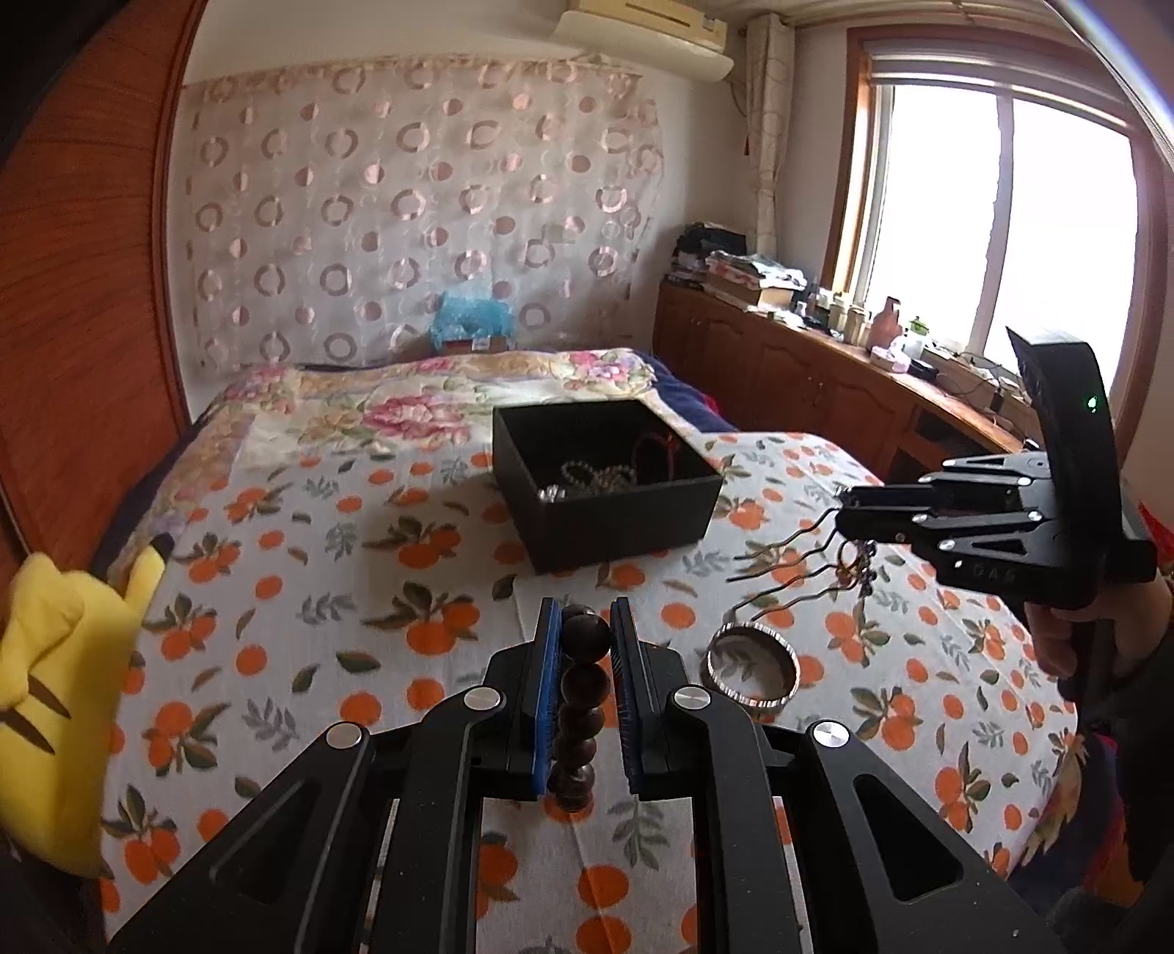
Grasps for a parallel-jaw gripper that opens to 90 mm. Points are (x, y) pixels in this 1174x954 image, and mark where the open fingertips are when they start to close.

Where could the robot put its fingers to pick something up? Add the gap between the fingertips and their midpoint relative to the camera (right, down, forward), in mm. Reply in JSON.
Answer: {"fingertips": [[481, 501], [547, 486]], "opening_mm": 48, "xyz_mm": [-47, -4, 297]}

